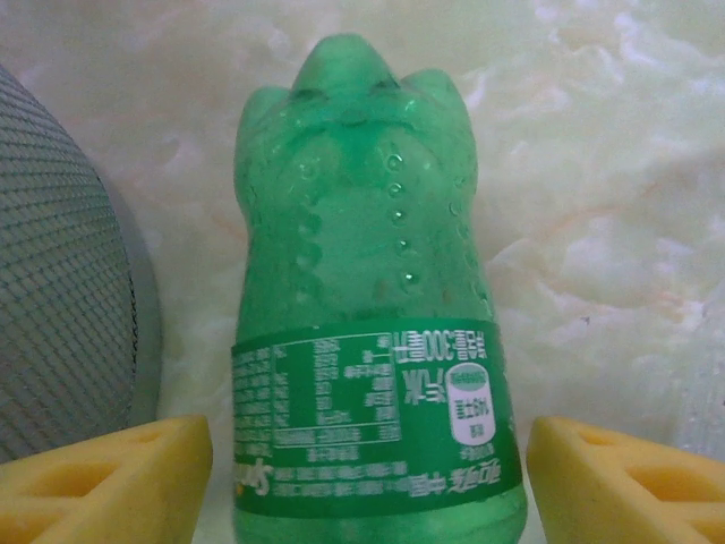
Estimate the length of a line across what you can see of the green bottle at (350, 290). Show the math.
Actual size ≈ 5.2 cm
Endpoints: (244, 292), (487, 288)
Apparent size = sqrt((487 - 244)^2 + (292 - 288)^2) = 243 px
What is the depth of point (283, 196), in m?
0.093
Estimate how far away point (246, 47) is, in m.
0.171
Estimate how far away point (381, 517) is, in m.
0.071
